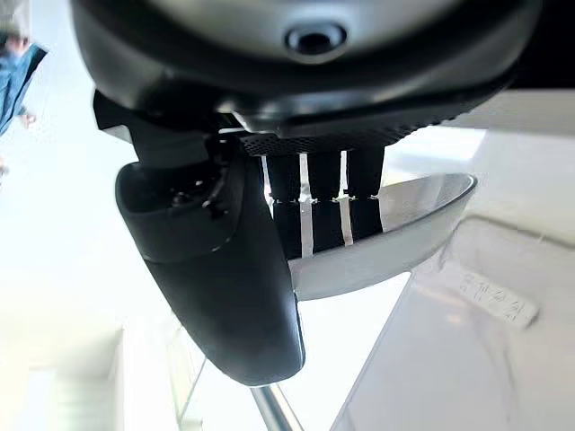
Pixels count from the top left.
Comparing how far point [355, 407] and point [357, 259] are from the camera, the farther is point [355, 407].
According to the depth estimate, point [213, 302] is 7.1 cm from the camera.
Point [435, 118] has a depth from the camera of 6.0 cm.
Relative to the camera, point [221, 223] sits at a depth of 6.4 cm.
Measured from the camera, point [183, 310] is 7.2 cm away.
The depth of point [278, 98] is 5.4 cm.
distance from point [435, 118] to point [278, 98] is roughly 3.5 cm
